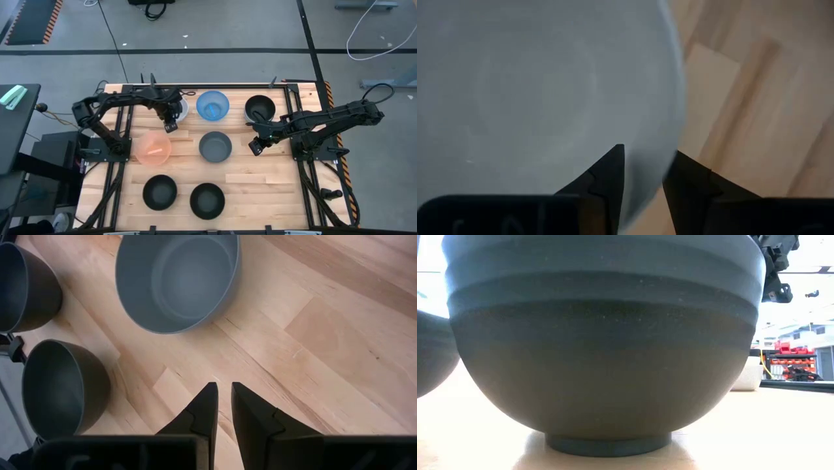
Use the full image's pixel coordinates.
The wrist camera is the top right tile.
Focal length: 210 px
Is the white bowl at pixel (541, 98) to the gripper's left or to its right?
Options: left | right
left
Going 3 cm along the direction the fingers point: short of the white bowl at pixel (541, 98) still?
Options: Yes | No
Yes
